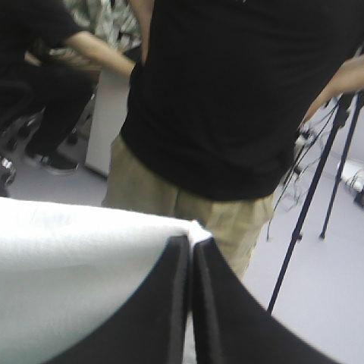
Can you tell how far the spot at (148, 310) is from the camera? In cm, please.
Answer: Somewhere near 7.8cm.
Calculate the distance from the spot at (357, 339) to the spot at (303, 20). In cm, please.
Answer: My estimate is 151.4cm.
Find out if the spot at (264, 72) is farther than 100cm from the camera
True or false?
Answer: False.
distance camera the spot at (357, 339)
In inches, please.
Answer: The depth is 63.6in.
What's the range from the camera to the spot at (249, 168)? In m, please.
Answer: It's about 0.692m away.
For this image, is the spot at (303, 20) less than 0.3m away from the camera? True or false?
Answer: False.
